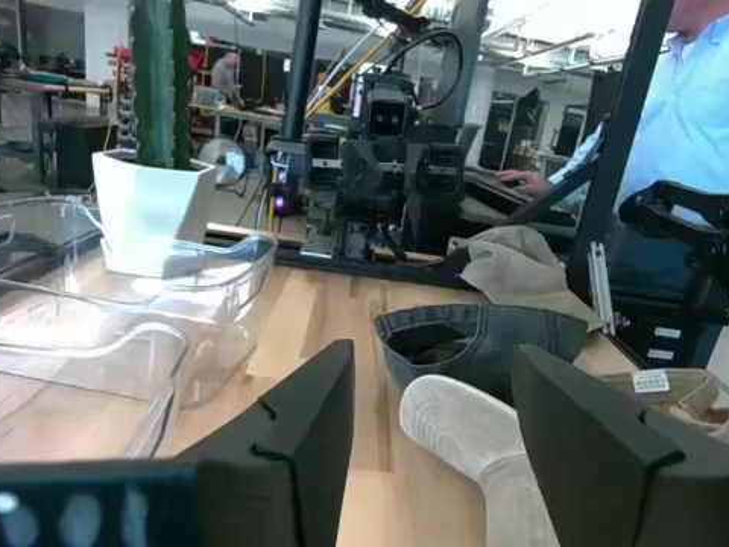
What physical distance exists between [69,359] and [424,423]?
292 mm

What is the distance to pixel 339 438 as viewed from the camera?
0.09m

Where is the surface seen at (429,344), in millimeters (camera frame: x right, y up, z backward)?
(57, -62, -430)

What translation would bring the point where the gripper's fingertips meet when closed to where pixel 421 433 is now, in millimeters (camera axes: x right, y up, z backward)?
(24, -94, -239)

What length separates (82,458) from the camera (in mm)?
324

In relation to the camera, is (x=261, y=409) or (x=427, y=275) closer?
(x=261, y=409)

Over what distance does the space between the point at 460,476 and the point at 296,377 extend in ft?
1.00

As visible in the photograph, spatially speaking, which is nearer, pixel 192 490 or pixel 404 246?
pixel 192 490

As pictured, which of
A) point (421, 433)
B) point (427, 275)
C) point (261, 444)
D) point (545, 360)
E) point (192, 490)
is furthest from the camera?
point (427, 275)

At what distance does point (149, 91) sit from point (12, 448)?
381 millimetres

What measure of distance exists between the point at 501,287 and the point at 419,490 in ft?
1.30

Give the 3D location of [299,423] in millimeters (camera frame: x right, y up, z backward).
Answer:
(-9, -21, -68)

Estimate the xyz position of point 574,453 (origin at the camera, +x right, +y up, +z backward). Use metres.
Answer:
(0.034, -0.029, -0.076)

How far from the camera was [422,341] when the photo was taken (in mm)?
431

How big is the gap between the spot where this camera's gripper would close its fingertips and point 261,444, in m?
0.06

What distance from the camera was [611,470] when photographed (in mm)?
66

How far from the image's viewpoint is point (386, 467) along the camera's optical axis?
34.9 centimetres

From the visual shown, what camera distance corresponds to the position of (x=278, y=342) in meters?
0.51

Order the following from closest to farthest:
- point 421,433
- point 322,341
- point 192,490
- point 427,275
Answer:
point 192,490, point 421,433, point 322,341, point 427,275

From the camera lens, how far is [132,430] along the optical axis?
35.6 cm

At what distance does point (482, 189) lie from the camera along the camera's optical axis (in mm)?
1180

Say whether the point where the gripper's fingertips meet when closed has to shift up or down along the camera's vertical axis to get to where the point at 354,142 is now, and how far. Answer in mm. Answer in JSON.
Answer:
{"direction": "up", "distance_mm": 169}

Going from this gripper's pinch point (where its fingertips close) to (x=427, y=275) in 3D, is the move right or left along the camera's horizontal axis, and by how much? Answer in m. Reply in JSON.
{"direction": "right", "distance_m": 0.078}

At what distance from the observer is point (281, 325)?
0.54m

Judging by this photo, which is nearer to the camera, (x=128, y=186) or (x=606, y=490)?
(x=606, y=490)

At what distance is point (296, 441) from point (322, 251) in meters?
0.69

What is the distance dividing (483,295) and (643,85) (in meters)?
0.35
